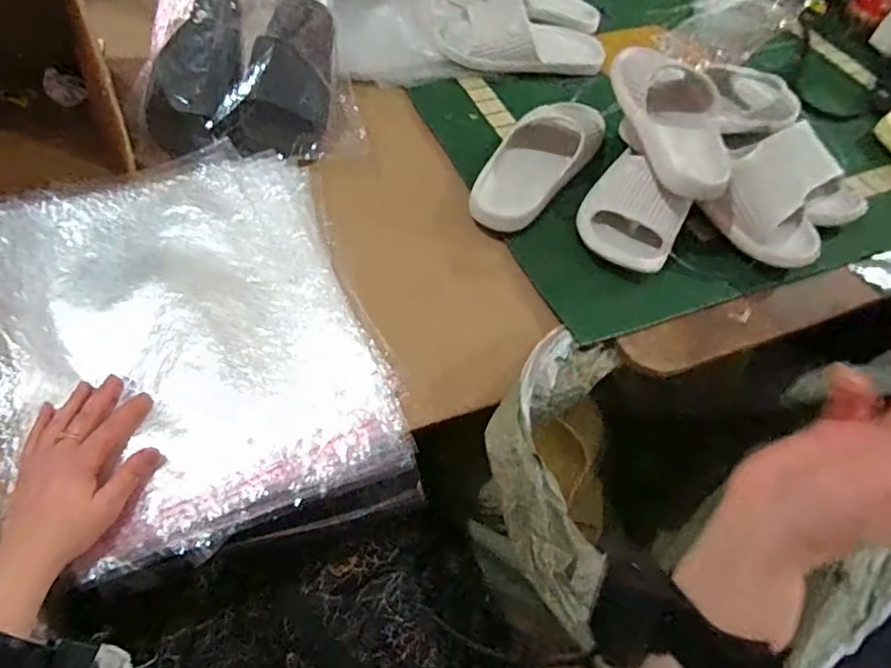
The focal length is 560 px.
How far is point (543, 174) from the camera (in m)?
0.706
